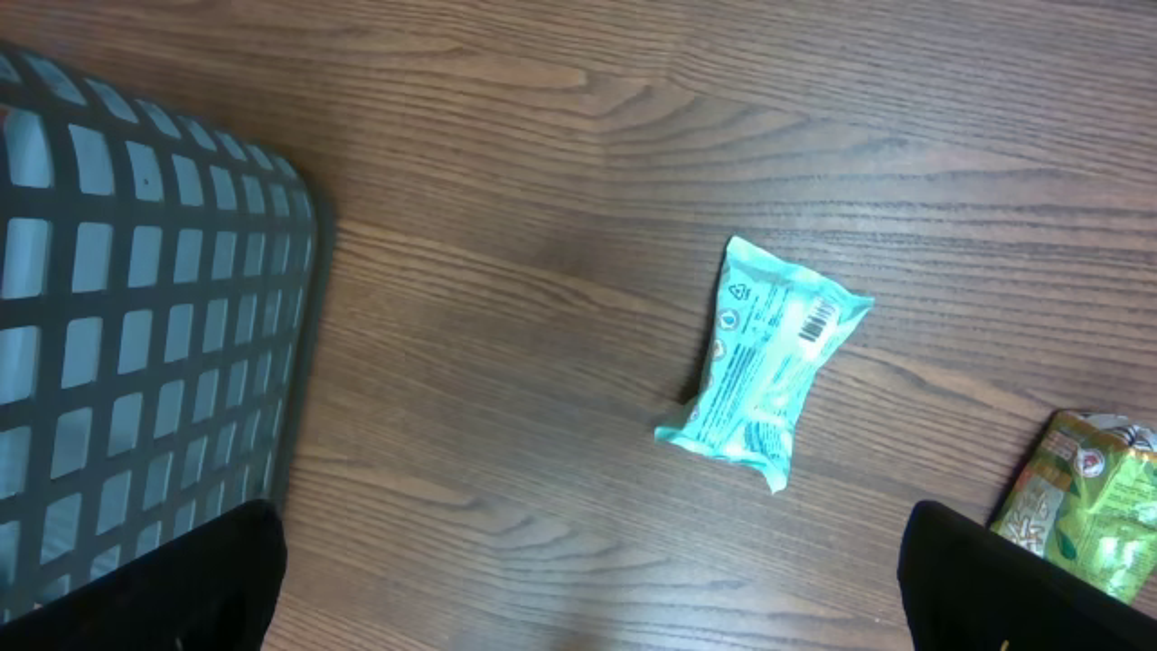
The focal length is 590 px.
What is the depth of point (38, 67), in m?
0.20
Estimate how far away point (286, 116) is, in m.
0.40
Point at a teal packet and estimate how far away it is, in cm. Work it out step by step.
Pixel: (789, 315)
Endpoints: (715, 459), (802, 268)
Size in pixels = √((802 − 715)² + (459 − 268)²) = 210 px
True size ≈ 12.1 cm
Depth = focal length × true size ÷ size in pixels = 590 × 12.1 ÷ 210 = 34.0 cm
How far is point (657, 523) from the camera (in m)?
0.38
